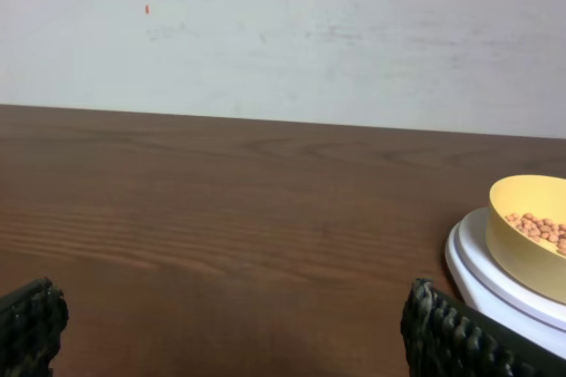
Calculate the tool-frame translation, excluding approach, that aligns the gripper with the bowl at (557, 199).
right 27.3 centimeters / down 8.1 centimeters
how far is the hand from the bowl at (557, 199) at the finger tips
34.7 centimeters
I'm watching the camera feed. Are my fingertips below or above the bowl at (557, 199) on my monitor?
below
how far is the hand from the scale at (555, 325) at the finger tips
27.5 centimeters
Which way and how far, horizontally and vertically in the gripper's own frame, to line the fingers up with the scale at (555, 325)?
right 21.8 centimeters / down 12.9 centimeters
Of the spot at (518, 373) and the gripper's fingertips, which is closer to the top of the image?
the gripper's fingertips
